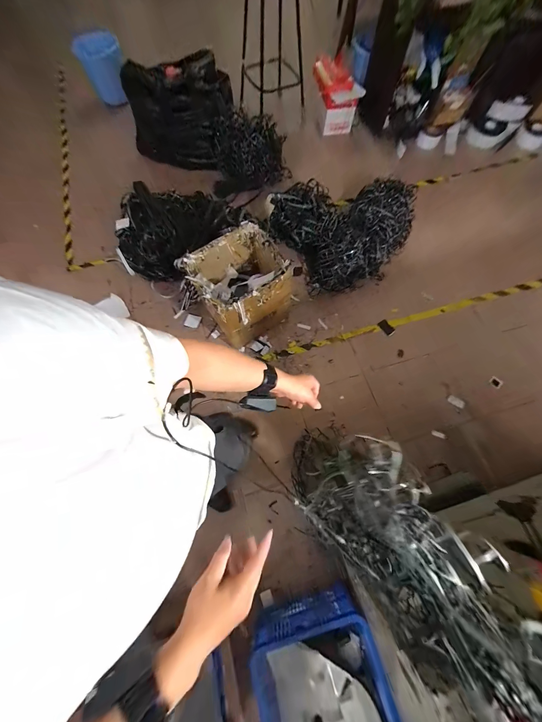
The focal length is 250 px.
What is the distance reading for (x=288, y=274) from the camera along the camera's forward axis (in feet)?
3.53

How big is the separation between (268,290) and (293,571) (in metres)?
1.22

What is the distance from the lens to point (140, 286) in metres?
1.57

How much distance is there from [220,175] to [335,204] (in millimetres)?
842

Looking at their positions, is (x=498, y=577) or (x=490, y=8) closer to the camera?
(x=498, y=577)

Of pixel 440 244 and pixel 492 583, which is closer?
pixel 492 583

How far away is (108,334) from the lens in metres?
0.22

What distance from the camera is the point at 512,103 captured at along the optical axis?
67.25 inches

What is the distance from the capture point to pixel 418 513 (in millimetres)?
559

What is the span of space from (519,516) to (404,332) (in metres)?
0.96

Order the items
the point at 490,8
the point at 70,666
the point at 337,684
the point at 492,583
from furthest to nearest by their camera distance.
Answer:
the point at 490,8
the point at 337,684
the point at 492,583
the point at 70,666

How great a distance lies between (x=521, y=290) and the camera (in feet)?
4.77

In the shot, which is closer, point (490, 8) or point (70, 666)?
point (70, 666)

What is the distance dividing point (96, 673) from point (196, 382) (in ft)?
1.04

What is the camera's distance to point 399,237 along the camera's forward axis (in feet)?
4.60

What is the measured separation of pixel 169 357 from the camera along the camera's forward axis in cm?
32.0

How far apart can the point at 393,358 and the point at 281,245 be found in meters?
0.94

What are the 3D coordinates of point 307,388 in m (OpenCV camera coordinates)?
(0.082, 0.063, 0.553)

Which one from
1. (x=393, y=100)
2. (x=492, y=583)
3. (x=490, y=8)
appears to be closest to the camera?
(x=492, y=583)

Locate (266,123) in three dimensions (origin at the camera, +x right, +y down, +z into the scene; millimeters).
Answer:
(-30, -1532, 1584)

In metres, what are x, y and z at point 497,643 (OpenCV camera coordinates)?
(0.367, 0.458, 0.398)

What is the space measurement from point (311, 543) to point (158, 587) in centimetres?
101.2

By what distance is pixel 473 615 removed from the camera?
0.44 metres
